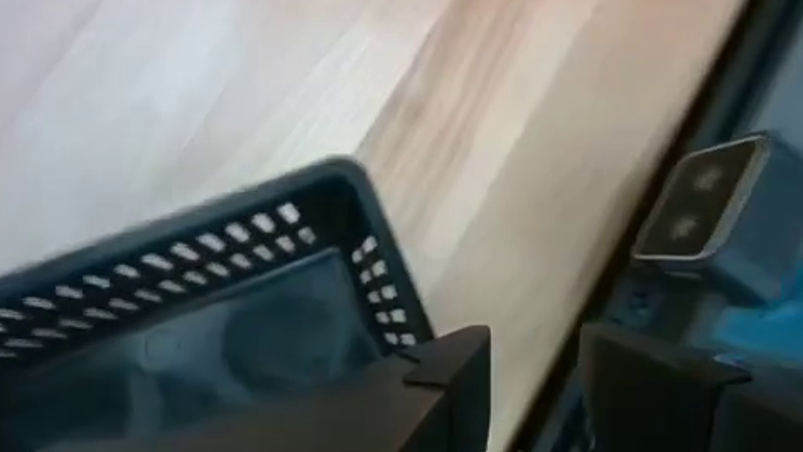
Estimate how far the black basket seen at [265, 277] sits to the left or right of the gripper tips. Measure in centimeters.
8.4 left
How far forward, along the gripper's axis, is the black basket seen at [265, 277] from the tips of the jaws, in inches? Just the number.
3.1
